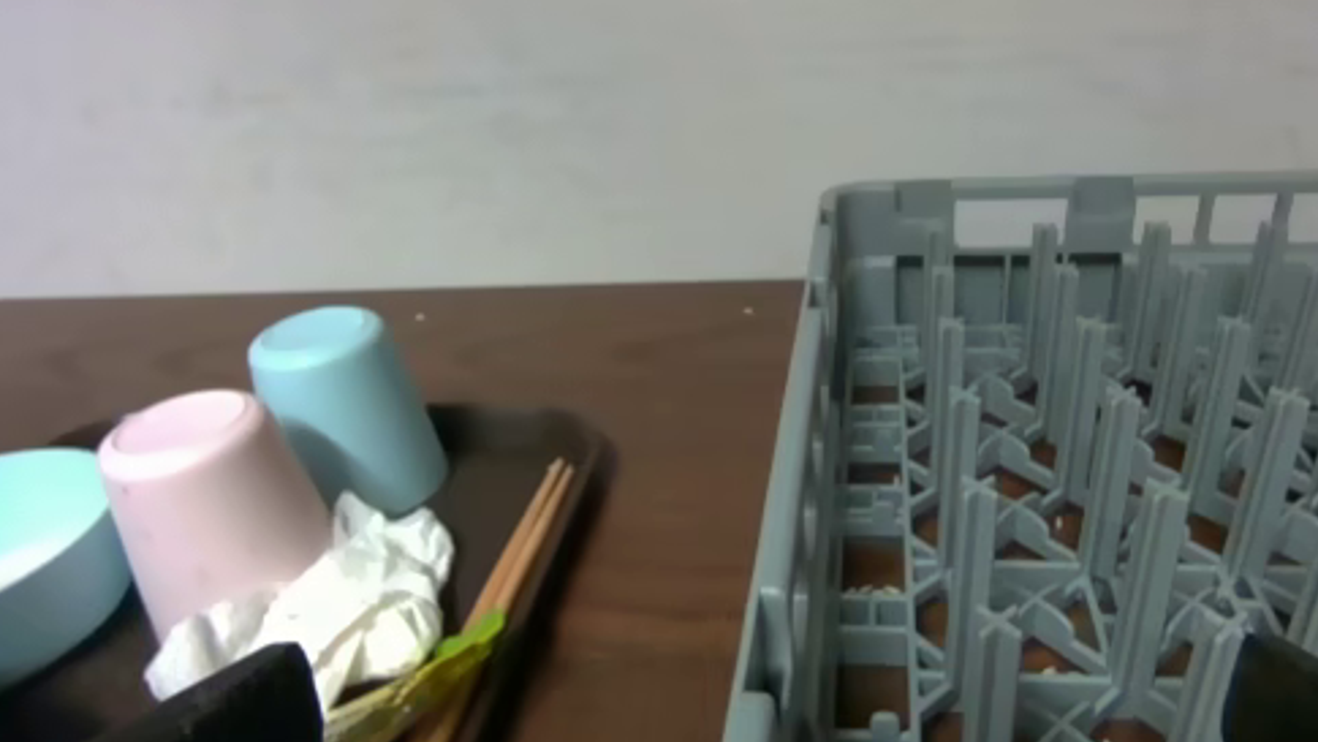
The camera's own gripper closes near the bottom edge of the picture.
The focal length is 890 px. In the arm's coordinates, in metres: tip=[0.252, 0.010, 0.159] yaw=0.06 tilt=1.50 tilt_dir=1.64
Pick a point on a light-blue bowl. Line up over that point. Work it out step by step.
Light-blue bowl: at (14, 528)
Going straight down, the gripper lands: below the picture
Error right in the picture ~ -0.346 m
Error up in the picture ~ 0.236 m
Picture right, in the arm's axes = (cos(yaw), sin(yaw)) = (cos(0.06), sin(0.06)) = (0.998, 0.060)
Picture up, in the arm's axes = (-sin(yaw), cos(yaw)) = (-0.060, 0.998)
Move = error right * picture right + error up * picture up = -0.346 * (0.998, 0.060) + 0.236 * (-0.060, 0.998) = (-0.359, 0.215) m
Target = tip + move = (0.252, 0.010) + (-0.359, 0.215) = (-0.107, 0.225) m
Length of the move = sqrt((-0.359)**2 + 0.215**2) = 0.418 m
Already lined up (within 0.02 m)? 0.418 >= 0.02, so no
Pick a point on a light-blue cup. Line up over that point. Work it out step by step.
Light-blue cup: at (335, 387)
Going straight down, the gripper lands: below the picture
Error right in the picture ~ -0.196 m
Error up in the picture ~ 0.257 m
Picture right, in the arm's axes = (cos(yaw), sin(yaw)) = (cos(0.06), sin(0.06)) = (0.998, 0.060)
Picture up, in the arm's axes = (-sin(yaw), cos(yaw)) = (-0.060, 0.998)
Move = error right * picture right + error up * picture up = -0.196 * (0.998, 0.060) + 0.257 * (-0.060, 0.998) = (-0.211, 0.245) m
Target = tip + move = (0.252, 0.010) + (-0.211, 0.245) = (0.041, 0.255) m
Length of the move = sqrt((-0.211)**2 + 0.245**2) = 0.323 m
Already lined up (within 0.02 m)? 0.323 >= 0.02, so no
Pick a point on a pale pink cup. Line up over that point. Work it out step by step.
Pale pink cup: at (216, 501)
Going straight down, the gripper lands: below the picture
Error right in the picture ~ -0.206 m
Error up in the picture ~ 0.183 m
Picture right, in the arm's axes = (cos(yaw), sin(yaw)) = (cos(0.06), sin(0.06)) = (0.998, 0.060)
Picture up, in the arm's axes = (-sin(yaw), cos(yaw)) = (-0.060, 0.998)
Move = error right * picture right + error up * picture up = -0.206 * (0.998, 0.060) + 0.183 * (-0.060, 0.998) = (-0.217, 0.170) m
Target = tip + move = (0.252, 0.010) + (-0.217, 0.170) = (0.035, 0.180) m
Length of the move = sqrt((-0.217)**2 + 0.170**2) = 0.276 m
Already lined up (within 0.02 m)? 0.276 >= 0.02, so no
